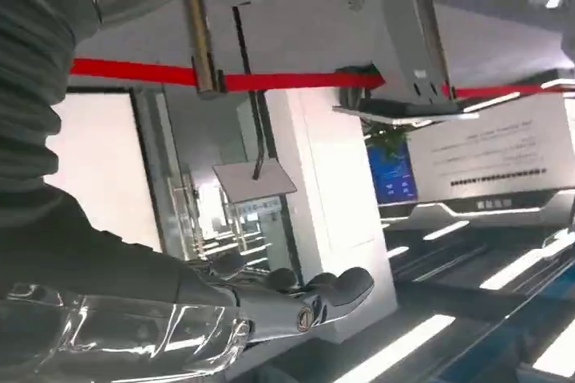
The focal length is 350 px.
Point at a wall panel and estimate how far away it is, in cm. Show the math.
Position in the image: (502, 152)
Opposite edges: (493, 107), (508, 192)
Size in the image = sqrt((508 - 493)**2 + (192 - 107)**2) = 86 px
Actual size ~ 169.3 cm
Depth = focal length * actual size / size in the image = 350 * 169.3 / 86 = 689.0 cm
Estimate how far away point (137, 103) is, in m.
2.96
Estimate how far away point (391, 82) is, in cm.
125.2
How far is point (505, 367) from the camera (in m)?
2.58
